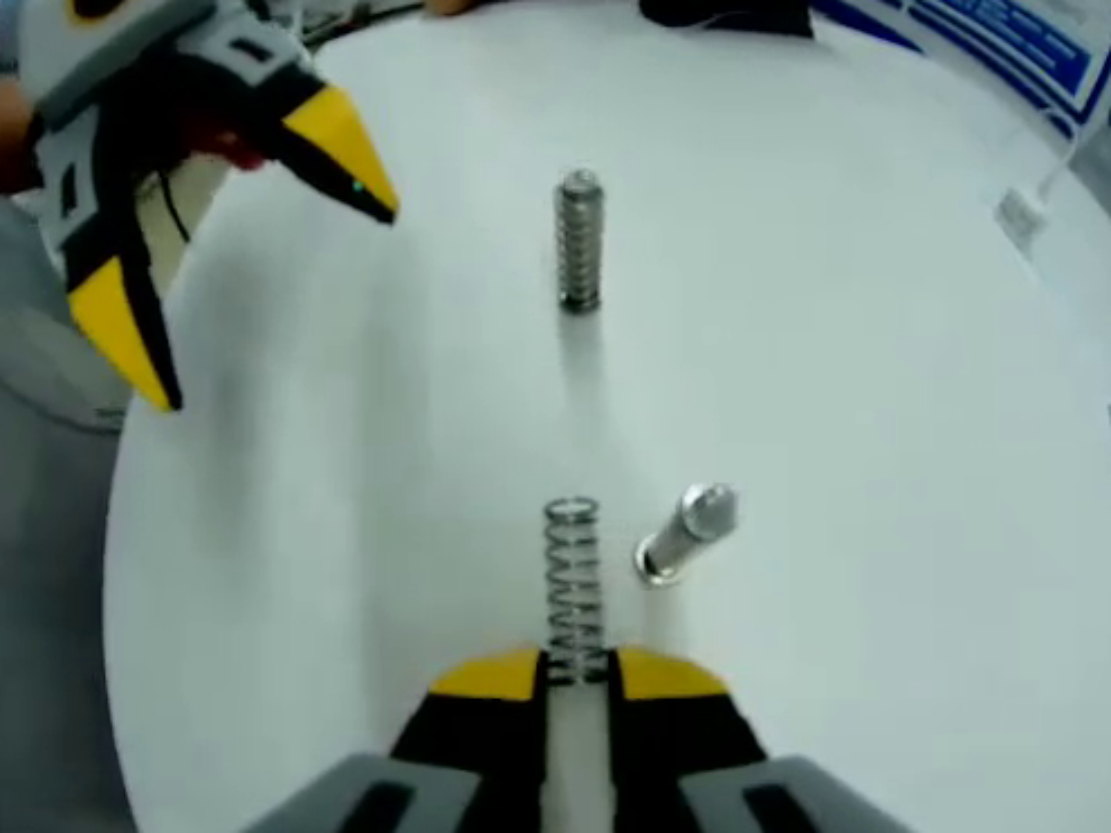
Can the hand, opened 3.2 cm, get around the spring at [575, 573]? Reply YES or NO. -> YES
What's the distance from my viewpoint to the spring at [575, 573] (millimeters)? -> ~135 mm
